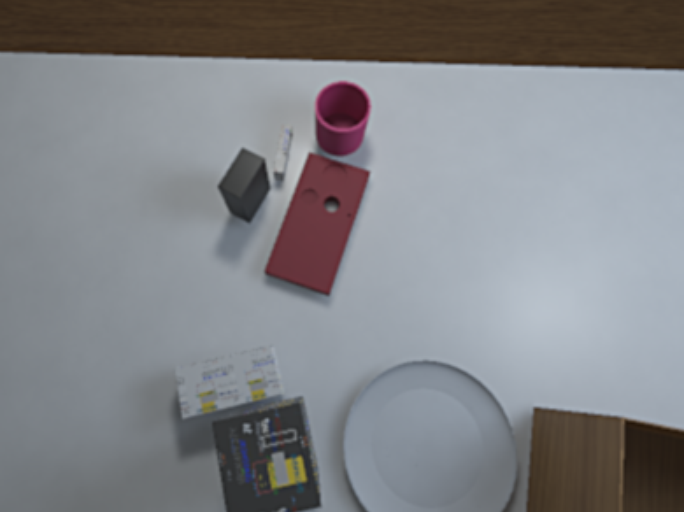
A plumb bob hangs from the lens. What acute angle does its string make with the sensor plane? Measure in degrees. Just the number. 76
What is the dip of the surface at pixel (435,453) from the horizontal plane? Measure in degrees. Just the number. 0
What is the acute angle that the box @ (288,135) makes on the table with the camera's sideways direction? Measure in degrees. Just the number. 82
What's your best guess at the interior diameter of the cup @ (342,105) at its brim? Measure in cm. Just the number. 6.9
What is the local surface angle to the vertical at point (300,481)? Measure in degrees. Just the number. 90
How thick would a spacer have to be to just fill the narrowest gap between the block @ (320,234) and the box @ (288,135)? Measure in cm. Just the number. 2.1
